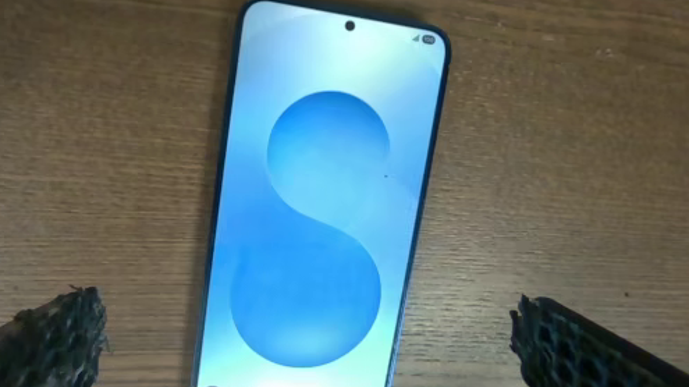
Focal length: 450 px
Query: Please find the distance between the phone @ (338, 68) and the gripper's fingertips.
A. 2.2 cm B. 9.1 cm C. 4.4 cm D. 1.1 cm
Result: B. 9.1 cm
